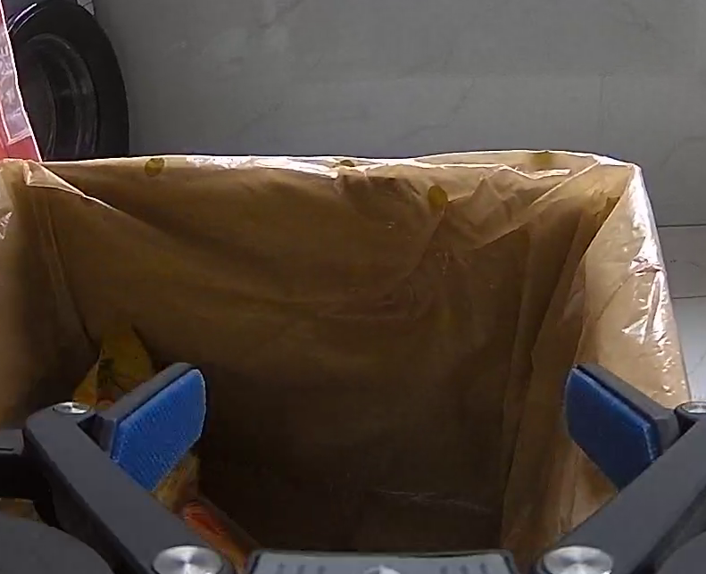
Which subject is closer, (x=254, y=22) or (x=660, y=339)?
(x=660, y=339)

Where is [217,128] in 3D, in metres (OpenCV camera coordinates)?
(-0.311, -0.355, 1.468)

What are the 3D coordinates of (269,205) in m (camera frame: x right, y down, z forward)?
(-0.036, -0.034, 0.280)

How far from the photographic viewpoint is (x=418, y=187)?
0.259m

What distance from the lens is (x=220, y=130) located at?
1.471 meters

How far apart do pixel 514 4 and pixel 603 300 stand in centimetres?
120.4

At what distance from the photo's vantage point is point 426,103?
1.371 metres

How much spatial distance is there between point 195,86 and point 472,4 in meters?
0.629

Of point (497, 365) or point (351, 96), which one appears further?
point (351, 96)

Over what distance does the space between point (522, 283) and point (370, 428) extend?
11.2 centimetres

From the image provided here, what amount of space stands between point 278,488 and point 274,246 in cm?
15.0

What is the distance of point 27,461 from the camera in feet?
0.272

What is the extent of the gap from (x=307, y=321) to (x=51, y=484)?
221 mm

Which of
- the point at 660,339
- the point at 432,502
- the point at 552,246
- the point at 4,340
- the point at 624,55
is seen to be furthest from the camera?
the point at 624,55

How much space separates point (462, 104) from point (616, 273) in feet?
4.097

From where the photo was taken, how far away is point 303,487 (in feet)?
1.176

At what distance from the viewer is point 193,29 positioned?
1.330 metres

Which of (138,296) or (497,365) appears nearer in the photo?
(497,365)

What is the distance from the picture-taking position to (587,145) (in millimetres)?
1382

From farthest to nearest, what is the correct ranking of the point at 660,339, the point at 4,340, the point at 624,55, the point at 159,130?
the point at 159,130
the point at 624,55
the point at 4,340
the point at 660,339

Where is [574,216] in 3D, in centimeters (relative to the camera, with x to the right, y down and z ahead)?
(7.9, -2.4, 22.7)

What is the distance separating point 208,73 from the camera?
4.550 ft

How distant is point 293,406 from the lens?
1.074 feet
